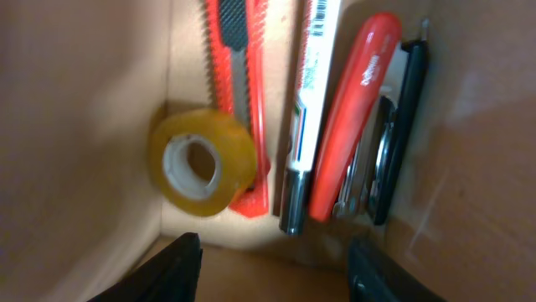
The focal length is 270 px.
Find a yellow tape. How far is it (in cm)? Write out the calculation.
Position in the image: (199, 128)
Opposite edges: (166, 118), (235, 197)
Apparent size = sqrt((235 - 166)^2 + (197 - 118)^2) = 105 px
Actual size: about 5.4 cm
Distance = focal length * actual size / apparent size = 270 * 5.4 / 105 = 13.9 cm
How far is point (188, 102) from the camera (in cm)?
15.4
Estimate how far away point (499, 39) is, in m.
0.087
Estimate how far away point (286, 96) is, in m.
0.145
